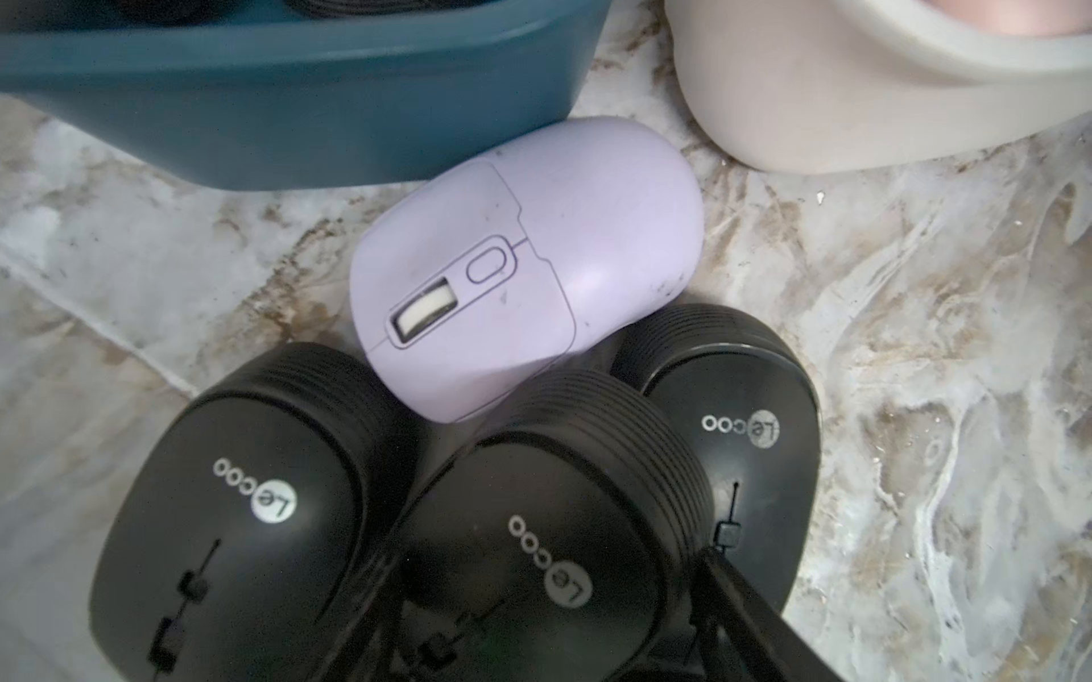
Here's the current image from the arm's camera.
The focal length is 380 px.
Is the pixel column number of the white bin at (824, 86) higher than that of the image's centre column? Yes
Tapping the matte black mouse at (271, 486) on its left edge sends it which way, toward the centre or away from the centre of the image? Toward the centre
Looking through the camera, which side of the matte black mouse at (271, 486) does the lavender oval mouse at (544, 245) sit on, right or left? Right
